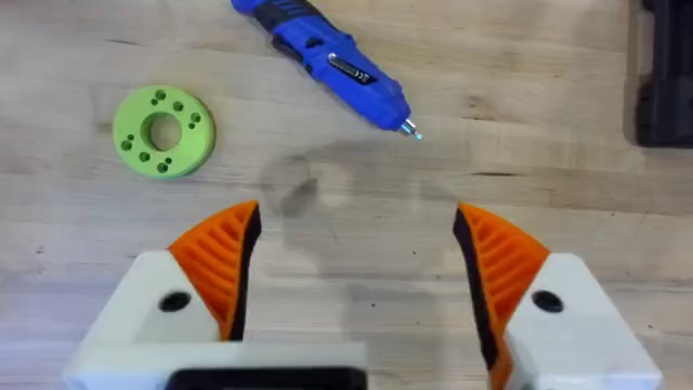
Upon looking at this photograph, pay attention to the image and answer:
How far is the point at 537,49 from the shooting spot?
1.441 feet

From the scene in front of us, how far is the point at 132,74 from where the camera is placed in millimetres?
391

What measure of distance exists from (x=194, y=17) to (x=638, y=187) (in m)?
0.52

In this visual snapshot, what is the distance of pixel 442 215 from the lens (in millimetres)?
432

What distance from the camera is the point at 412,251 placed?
43.0 centimetres

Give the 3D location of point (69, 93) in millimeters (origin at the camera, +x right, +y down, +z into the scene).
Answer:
(-274, -93, 384)

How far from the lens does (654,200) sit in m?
0.46

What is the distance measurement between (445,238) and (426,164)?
85 millimetres

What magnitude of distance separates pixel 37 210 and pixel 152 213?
0.11 metres

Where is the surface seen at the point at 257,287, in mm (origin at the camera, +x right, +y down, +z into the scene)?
(-98, 103, 412)

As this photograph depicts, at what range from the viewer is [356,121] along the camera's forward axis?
41.8 centimetres

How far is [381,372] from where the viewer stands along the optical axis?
430 mm

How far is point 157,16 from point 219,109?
0.354ft

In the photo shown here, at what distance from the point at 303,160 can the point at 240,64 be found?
116 millimetres

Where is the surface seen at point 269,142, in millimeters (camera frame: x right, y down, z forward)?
(-85, -48, 408)

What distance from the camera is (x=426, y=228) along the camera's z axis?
16.96 inches

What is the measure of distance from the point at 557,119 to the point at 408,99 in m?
0.17

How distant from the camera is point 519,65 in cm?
43.7

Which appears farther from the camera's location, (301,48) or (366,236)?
(366,236)

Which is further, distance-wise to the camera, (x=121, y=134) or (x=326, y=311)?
(x=326, y=311)

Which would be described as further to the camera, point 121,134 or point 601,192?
point 601,192
